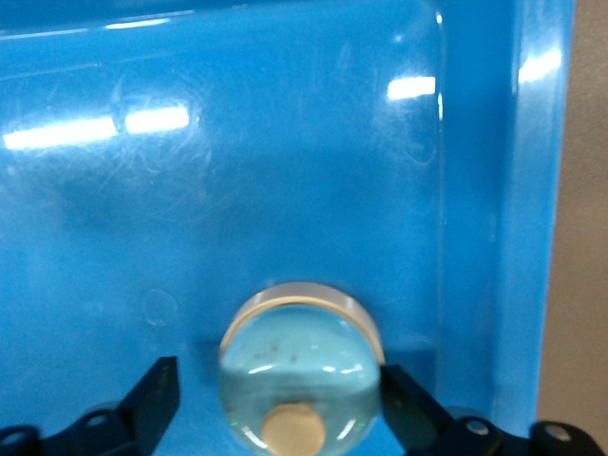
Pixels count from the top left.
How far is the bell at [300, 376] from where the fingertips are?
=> approx. 5.1 centimeters
